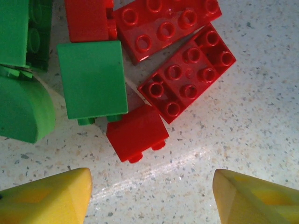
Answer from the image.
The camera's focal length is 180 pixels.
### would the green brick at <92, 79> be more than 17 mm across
yes

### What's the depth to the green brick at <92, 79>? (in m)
Looks like 0.093 m.

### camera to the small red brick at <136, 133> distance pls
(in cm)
That's 10.2 cm.

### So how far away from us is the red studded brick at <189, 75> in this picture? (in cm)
Approximately 11.5 cm.

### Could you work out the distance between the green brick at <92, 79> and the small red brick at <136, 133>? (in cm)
Just about 3.7 cm.

